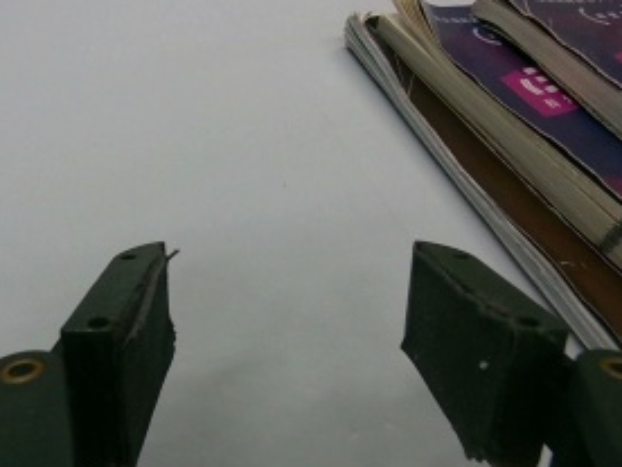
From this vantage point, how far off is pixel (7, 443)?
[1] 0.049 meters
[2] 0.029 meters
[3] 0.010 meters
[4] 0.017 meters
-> [1] 0.049 meters
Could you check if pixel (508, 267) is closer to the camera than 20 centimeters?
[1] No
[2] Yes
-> [2] Yes
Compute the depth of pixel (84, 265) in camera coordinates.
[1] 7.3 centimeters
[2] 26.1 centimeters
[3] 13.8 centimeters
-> [3] 13.8 centimeters
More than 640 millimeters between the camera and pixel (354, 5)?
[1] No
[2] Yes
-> [1] No
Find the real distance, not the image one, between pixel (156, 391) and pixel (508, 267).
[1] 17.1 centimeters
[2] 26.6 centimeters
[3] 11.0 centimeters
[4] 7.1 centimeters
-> [3] 11.0 centimeters
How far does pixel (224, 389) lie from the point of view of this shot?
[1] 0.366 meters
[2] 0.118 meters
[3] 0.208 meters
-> [2] 0.118 meters
